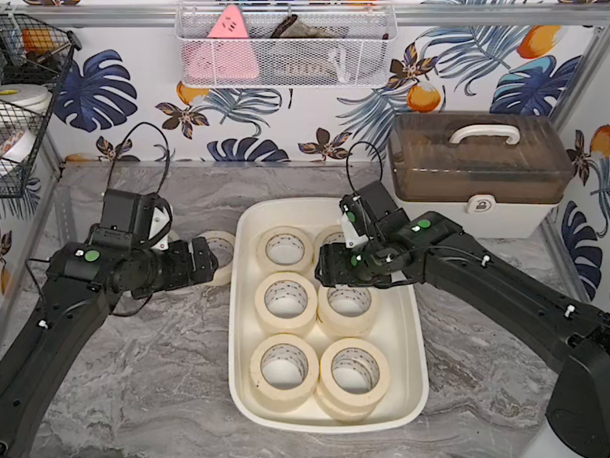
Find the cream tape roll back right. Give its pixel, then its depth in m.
(286, 249), 1.066 m
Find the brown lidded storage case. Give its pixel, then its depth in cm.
(513, 167), 109.9 cm
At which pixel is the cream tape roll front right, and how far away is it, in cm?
(354, 377), 90.0 cm
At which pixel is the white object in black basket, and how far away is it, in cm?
(5, 117), 82.3 cm
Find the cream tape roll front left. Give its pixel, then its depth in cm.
(284, 369), 90.7 cm
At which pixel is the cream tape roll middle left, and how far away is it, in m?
(285, 303), 0.986 m
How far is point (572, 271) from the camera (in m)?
1.102
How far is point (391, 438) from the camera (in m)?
0.837
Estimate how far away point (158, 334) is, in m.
0.953
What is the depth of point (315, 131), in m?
1.187
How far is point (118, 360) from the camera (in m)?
0.919
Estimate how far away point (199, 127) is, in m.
1.186
